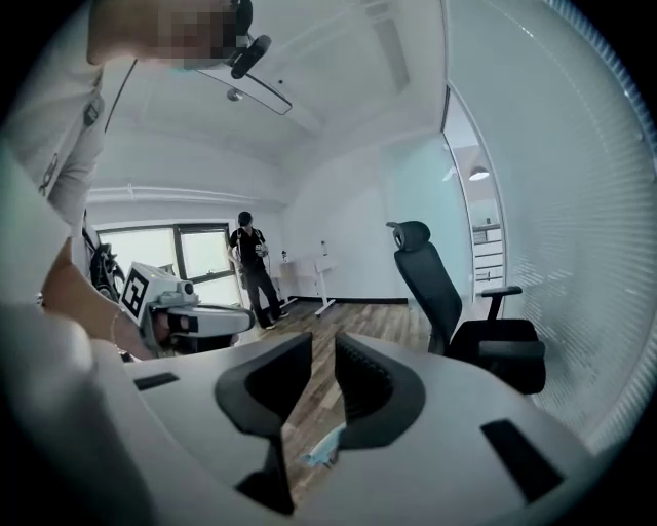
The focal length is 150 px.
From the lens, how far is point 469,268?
159.7 centimetres

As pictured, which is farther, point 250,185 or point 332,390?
point 250,185

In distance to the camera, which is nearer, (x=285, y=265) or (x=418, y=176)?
(x=418, y=176)

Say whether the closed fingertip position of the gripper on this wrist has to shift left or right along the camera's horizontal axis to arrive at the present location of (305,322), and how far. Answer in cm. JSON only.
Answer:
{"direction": "left", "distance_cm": 34.9}

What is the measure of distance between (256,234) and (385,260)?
198.0 cm

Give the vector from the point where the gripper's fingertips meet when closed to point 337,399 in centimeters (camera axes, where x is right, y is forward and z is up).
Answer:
(6.4, 71.6, -88.9)

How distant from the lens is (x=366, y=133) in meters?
2.092

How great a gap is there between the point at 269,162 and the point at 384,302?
3723 mm

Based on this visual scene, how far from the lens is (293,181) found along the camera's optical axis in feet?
9.810

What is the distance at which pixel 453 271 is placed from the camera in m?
1.719

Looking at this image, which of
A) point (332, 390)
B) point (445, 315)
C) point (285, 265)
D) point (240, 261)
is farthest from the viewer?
point (285, 265)

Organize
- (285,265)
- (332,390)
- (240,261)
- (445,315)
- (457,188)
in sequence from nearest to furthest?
(445,315), (332,390), (457,188), (240,261), (285,265)

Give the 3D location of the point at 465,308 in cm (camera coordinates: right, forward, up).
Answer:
(162.1, 143.2, -59.7)

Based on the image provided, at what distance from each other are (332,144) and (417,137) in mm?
1458

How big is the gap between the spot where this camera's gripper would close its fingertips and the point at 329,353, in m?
1.544

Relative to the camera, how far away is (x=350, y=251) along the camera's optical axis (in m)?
2.498

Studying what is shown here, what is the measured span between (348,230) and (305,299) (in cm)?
176.2

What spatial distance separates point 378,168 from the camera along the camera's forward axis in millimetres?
2086

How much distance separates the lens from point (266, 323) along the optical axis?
224.6 cm

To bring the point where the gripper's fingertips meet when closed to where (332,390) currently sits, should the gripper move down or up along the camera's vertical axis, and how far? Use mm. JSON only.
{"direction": "down", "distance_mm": 896}

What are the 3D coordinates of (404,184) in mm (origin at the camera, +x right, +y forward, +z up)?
(1070, 1924, 1040)

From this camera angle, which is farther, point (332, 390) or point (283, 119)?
point (283, 119)

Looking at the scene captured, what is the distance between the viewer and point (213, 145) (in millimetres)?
2009

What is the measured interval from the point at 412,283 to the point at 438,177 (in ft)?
6.469

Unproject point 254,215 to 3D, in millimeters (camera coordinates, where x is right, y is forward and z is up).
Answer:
(-1466, 2804, 848)

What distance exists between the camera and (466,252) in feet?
5.268

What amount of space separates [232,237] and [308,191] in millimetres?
1602
